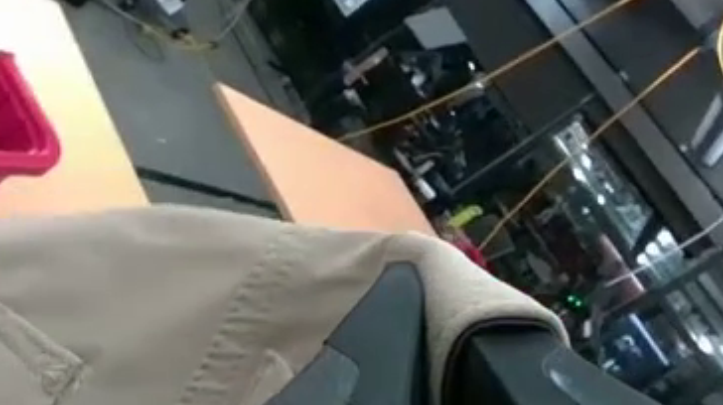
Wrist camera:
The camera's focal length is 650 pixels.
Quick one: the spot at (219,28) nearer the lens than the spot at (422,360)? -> No
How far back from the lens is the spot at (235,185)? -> ~3522 mm
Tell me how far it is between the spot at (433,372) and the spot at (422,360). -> ~8 mm
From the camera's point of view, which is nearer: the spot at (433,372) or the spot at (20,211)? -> The spot at (433,372)
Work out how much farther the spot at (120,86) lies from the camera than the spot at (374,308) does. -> ~2949 mm
